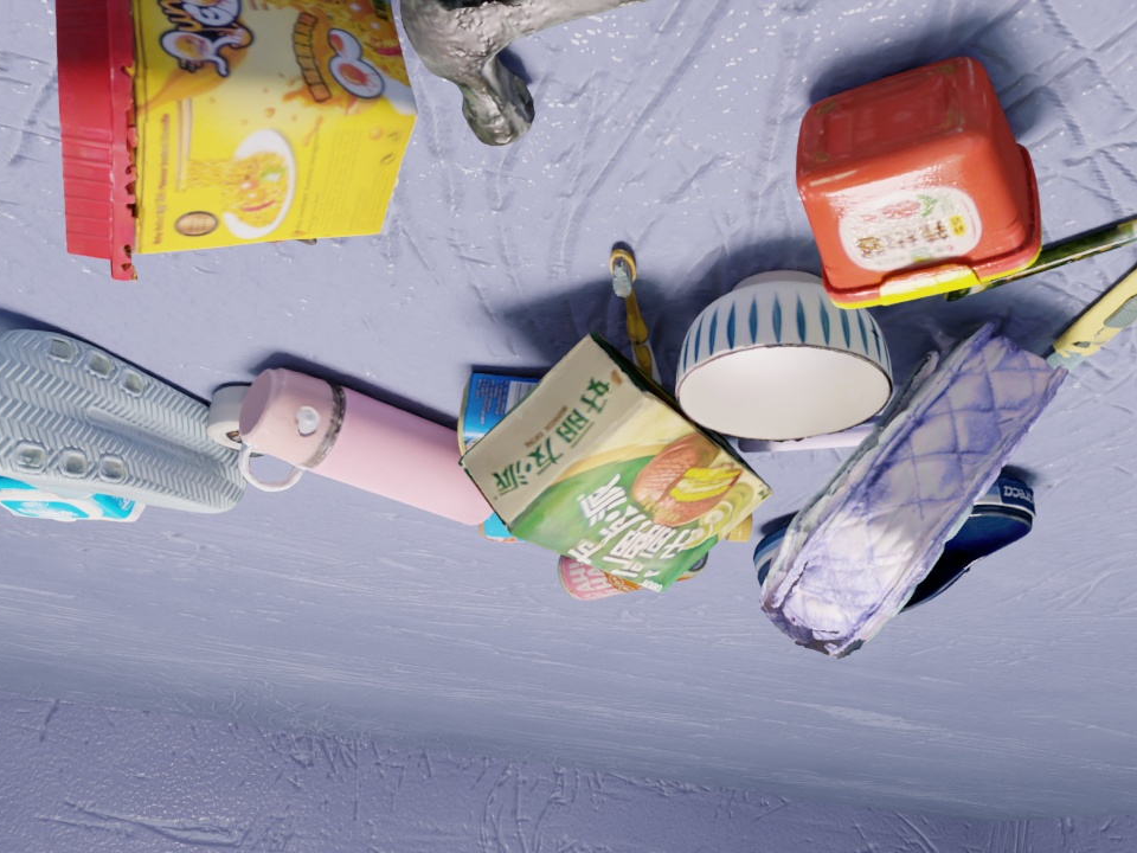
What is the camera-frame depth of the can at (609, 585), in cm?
100.2
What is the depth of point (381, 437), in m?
0.763
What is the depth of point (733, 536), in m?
0.847
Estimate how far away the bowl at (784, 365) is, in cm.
60.9
